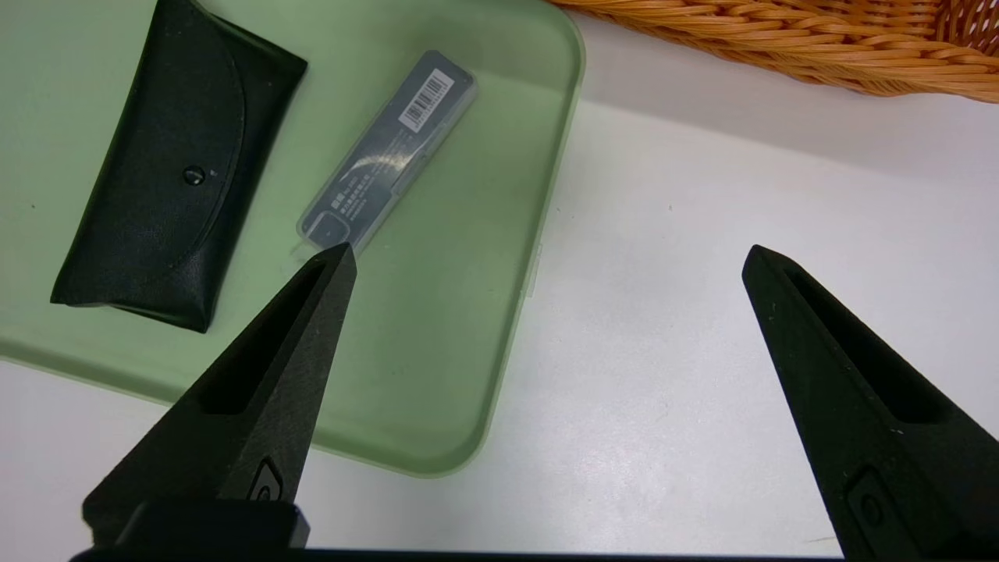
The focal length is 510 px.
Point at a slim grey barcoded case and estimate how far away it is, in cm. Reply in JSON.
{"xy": [390, 148], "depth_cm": 27.3}
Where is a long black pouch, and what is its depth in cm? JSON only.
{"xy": [172, 165], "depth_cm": 25.7}
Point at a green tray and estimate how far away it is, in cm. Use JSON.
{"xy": [437, 312], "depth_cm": 28.8}
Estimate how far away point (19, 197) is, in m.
0.29
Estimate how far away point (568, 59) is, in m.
0.29
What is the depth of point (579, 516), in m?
0.28
